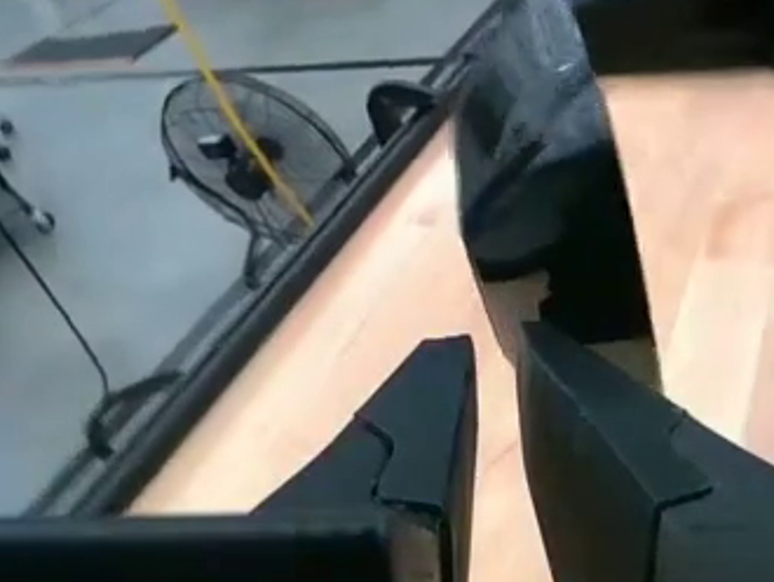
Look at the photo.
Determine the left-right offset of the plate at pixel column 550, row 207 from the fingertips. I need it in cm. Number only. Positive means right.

1

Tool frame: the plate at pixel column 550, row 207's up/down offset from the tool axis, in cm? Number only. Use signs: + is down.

-2

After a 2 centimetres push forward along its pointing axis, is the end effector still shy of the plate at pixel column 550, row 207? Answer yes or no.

No.

